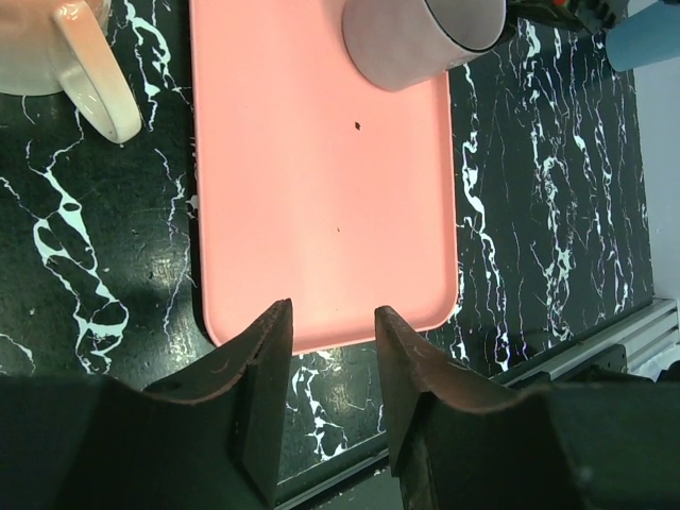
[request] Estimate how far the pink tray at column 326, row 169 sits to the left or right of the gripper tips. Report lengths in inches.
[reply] 0.4 in to the left
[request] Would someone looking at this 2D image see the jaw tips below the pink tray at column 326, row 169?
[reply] yes
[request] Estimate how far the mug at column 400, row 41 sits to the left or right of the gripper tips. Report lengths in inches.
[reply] 1.6 in to the right
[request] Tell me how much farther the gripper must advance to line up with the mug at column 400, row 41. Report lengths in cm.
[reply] 21.4 cm
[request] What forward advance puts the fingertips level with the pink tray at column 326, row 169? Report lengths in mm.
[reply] 165 mm
